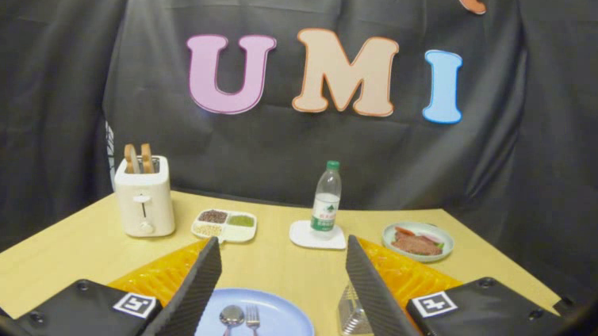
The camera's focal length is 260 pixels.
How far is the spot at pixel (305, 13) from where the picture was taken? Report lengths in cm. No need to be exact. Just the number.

71

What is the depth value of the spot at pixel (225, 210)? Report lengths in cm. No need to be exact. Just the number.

71

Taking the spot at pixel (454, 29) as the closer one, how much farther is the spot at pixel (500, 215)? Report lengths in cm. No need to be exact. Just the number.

21

